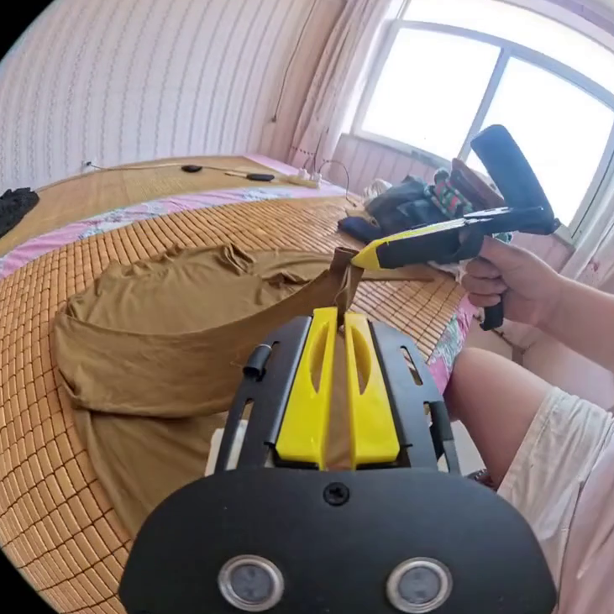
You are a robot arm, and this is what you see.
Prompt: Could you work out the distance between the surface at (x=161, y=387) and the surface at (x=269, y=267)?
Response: 13.7 inches.

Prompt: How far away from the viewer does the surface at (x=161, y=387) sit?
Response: 11.0 inches.

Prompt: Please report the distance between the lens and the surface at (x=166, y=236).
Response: 22.5 inches.

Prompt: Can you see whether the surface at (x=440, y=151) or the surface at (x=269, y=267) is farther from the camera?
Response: The surface at (x=440, y=151).

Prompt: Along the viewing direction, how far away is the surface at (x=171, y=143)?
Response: 50.5 inches.

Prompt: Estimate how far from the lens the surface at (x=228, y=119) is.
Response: 56.5 inches.

